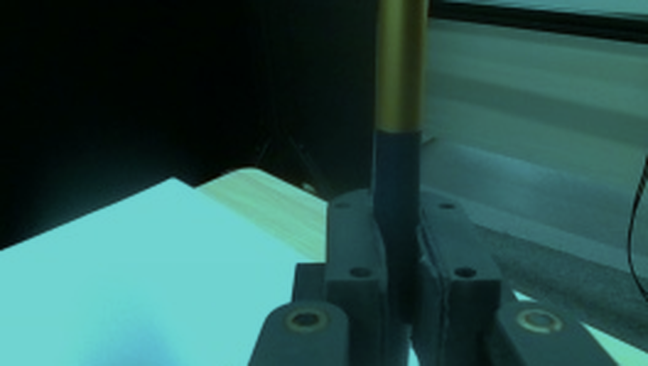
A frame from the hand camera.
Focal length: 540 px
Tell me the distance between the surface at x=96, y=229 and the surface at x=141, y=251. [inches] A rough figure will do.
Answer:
Around 3 inches, point to point.
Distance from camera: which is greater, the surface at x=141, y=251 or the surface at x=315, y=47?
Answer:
That would be the surface at x=315, y=47.
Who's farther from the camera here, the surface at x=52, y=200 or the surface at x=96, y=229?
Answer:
The surface at x=52, y=200 sits farther back.
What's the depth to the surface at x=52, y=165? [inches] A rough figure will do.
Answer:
Roughly 39 inches from the viewpoint.
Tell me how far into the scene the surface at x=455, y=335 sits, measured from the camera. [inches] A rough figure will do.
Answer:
Roughly 3 inches.
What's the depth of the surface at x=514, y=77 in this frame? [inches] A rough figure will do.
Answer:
Around 55 inches.
